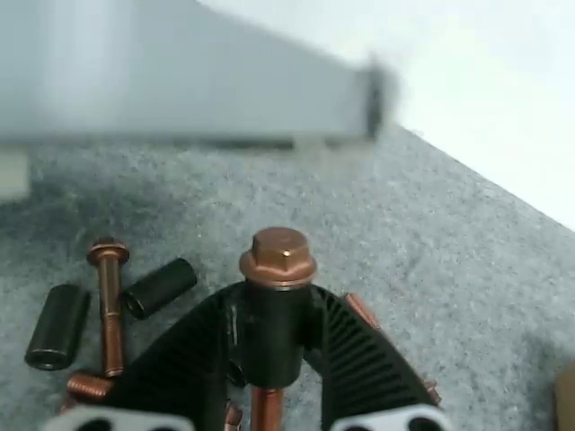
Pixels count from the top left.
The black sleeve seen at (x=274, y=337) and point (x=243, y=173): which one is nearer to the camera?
the black sleeve seen at (x=274, y=337)

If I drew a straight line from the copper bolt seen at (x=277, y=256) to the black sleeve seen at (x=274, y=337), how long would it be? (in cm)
approximately 2.3 centimeters

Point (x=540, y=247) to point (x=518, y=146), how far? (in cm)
approximately 10.4 centimeters

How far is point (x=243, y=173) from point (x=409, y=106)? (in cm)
approximately 23.1 centimeters

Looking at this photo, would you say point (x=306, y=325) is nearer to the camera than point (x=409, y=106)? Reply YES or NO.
YES

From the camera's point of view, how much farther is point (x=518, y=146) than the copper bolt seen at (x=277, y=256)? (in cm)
approximately 29.7 centimeters

